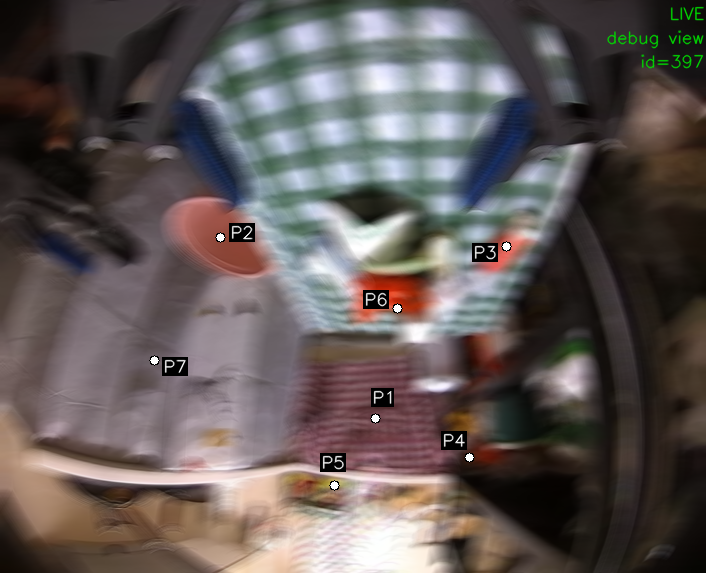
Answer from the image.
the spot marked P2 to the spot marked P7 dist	34 cm
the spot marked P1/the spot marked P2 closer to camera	The spot marked P2
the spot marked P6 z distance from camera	43 cm
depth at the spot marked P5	146 cm
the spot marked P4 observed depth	105 cm
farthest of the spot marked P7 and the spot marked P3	The spot marked P7
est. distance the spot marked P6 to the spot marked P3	20 cm
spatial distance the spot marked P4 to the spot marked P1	54 cm
